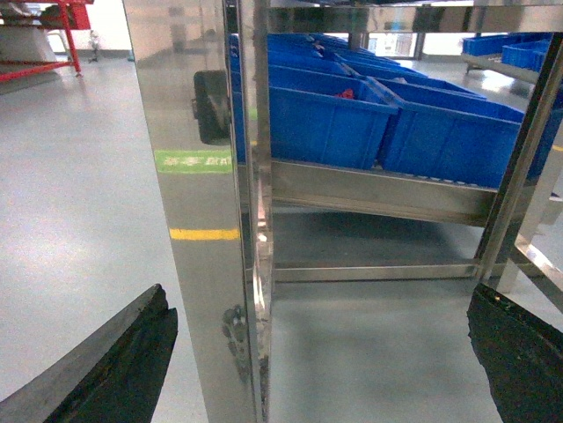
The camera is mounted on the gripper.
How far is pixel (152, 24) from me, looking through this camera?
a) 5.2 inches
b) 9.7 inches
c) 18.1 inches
a
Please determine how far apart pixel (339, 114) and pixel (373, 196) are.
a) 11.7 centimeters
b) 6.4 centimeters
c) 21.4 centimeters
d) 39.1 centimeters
c
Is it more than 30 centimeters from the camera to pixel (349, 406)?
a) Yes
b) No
a
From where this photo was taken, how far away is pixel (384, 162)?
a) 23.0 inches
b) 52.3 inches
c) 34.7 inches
c
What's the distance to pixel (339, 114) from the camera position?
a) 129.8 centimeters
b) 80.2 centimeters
b
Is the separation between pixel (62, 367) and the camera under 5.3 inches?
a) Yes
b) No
a
